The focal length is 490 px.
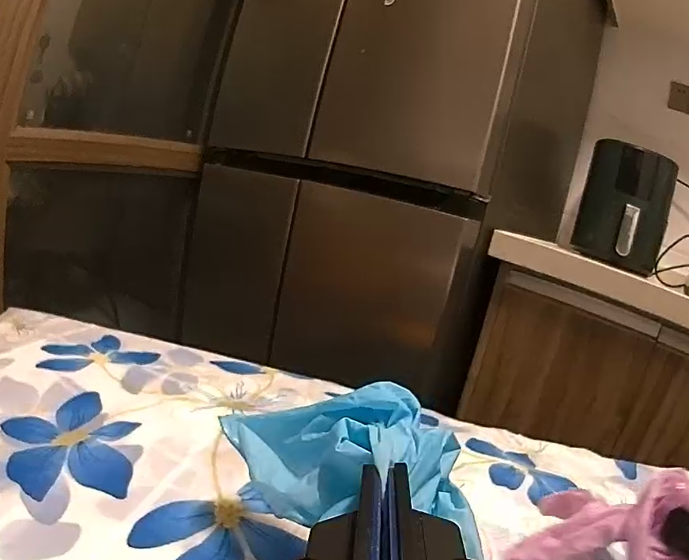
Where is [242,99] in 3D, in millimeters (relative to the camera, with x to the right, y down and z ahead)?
(-238, -422, 1043)

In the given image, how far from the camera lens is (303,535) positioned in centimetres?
21.3

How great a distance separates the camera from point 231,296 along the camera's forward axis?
107.6 centimetres

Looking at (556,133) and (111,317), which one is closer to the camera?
(556,133)

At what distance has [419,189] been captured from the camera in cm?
80.7

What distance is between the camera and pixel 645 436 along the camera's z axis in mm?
688

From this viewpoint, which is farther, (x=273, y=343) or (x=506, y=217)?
(x=273, y=343)

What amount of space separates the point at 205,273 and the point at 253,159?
30.0cm

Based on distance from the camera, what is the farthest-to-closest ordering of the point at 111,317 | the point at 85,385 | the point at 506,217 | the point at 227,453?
the point at 111,317 → the point at 506,217 → the point at 85,385 → the point at 227,453

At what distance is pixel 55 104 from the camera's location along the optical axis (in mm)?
863

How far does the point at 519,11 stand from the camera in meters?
0.679

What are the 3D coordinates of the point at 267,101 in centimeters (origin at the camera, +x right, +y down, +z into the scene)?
(-17.0, -39.3, 99.3)

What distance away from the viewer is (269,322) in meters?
1.009

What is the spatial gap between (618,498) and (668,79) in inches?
50.62

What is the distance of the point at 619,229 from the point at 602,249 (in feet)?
0.206

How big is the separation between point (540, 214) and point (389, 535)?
109.6 cm

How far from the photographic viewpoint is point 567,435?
777 mm

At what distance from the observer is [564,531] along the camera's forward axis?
0.694 ft

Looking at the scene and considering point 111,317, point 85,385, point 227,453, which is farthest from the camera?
point 111,317

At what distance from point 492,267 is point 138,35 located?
0.966 metres

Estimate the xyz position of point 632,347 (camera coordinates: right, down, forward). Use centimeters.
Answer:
(48.9, 9.9, 71.0)

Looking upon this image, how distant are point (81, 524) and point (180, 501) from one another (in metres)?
0.056

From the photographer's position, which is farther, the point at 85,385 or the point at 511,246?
the point at 511,246
